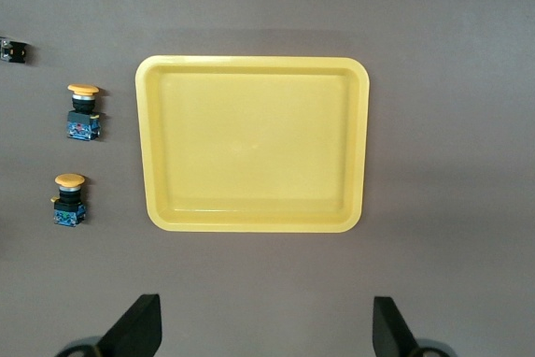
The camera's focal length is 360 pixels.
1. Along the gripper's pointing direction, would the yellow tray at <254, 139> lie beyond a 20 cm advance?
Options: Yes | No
Yes
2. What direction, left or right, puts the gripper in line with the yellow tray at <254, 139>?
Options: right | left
left
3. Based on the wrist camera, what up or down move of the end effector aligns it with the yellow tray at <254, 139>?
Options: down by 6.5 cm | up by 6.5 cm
up by 6.5 cm
